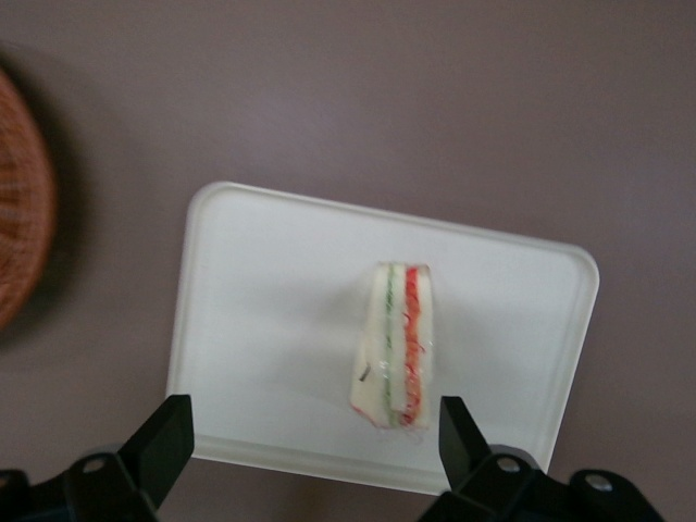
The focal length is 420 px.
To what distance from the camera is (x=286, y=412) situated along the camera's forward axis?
0.414 meters

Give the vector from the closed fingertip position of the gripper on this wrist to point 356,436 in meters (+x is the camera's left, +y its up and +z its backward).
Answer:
(-0.017, -0.117, -0.255)

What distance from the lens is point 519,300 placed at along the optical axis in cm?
40.0

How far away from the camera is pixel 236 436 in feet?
1.363

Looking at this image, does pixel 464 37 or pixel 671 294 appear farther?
pixel 671 294

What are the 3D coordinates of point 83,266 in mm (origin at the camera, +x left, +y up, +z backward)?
(248, 0, -388)

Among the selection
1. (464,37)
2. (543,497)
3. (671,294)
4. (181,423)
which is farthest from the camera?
(671,294)

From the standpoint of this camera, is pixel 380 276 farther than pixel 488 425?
No

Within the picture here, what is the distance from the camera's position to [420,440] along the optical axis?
0.420 metres

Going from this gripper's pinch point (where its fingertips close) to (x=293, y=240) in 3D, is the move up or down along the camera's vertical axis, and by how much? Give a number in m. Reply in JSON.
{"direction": "up", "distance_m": 0.076}

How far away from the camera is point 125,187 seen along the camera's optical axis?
1.243ft

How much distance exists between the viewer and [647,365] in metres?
0.413

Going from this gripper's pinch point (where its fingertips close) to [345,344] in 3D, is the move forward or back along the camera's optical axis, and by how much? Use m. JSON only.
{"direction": "forward", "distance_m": 0.241}

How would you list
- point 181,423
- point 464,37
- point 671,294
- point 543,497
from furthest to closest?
1. point 671,294
2. point 464,37
3. point 181,423
4. point 543,497

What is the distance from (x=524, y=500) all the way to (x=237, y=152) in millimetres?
353

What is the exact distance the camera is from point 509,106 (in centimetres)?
37.6

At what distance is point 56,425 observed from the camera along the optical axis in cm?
41.1

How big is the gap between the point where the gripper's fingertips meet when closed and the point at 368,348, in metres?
0.229

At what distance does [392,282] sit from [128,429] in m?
0.296

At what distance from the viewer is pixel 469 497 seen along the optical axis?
0.292ft

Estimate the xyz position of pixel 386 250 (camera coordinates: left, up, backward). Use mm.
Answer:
(-33, 15, -391)

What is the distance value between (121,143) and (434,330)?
333mm

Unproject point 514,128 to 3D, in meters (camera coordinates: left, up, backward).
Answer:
(-0.148, 0.124, -0.379)

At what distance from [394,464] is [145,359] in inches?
10.48

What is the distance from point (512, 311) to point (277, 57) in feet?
1.037

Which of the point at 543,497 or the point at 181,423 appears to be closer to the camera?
the point at 543,497

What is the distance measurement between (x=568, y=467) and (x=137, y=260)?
471 millimetres
